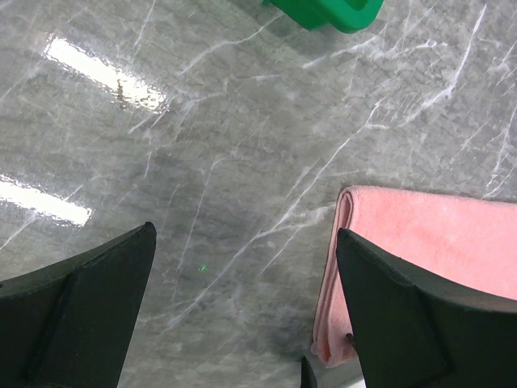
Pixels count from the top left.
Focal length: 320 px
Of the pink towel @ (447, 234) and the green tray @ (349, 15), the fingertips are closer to the green tray.
